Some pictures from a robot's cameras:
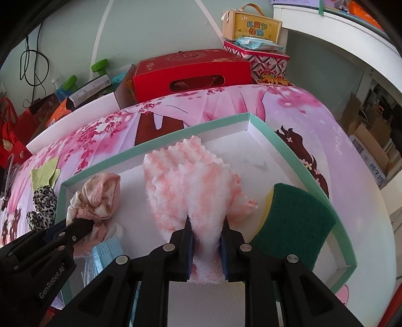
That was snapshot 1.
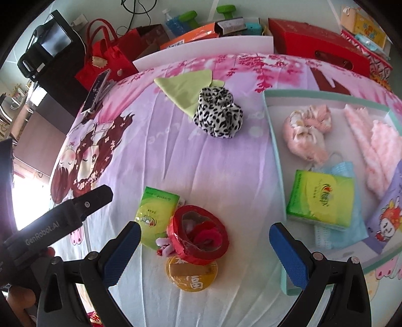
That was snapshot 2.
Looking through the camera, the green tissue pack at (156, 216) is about 15.1cm away.
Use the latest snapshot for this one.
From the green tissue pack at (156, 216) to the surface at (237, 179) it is 9.5cm.
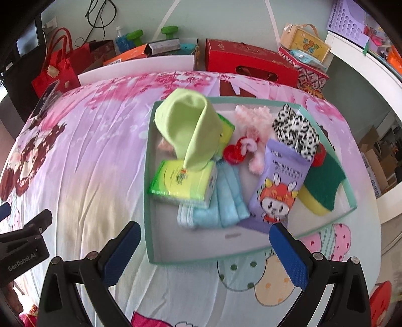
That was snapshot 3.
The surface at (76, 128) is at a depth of 22.5cm.
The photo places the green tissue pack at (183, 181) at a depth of 14.9cm.
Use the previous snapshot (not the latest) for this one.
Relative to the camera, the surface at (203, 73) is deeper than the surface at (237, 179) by 9.3cm.
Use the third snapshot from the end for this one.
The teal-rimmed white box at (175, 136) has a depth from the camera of 18.3cm.
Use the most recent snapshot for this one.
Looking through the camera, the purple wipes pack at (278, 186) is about 15.0cm away.
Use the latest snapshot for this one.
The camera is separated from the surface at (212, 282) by 13.5cm.
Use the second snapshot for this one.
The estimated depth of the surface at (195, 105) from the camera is 21.5cm.
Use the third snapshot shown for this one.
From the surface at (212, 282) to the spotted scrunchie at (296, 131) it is 18.3cm.
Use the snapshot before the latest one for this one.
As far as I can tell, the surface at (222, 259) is 14.0cm from the camera.
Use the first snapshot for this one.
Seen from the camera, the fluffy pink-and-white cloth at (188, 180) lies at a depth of 10.8cm.
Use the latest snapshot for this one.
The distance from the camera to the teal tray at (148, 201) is 15.6cm.
